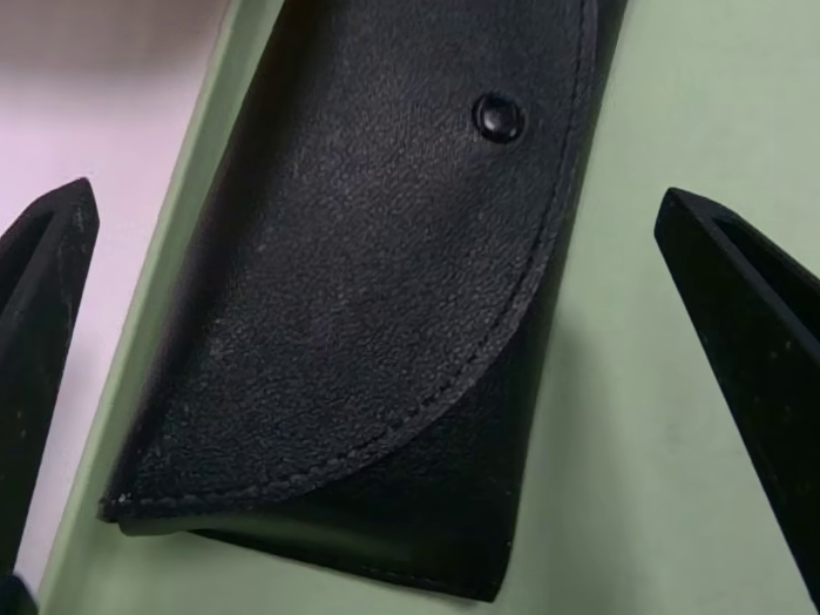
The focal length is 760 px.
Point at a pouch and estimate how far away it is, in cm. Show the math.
Position in the image: (394, 250)
Opposite edges: (228, 148), (570, 226)
Size in pixels = √((570 - 228)² + (226 - 148)²) = 351 px
Actual size ≈ 6.7 cm
Depth = focal length · actual size / size in pixels = 760 · 6.7 / 351 = 14.5 cm
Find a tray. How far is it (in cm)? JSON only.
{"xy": [805, 40], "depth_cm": 16.9}
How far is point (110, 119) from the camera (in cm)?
19.8
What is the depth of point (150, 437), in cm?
12.5
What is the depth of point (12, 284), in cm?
9.6
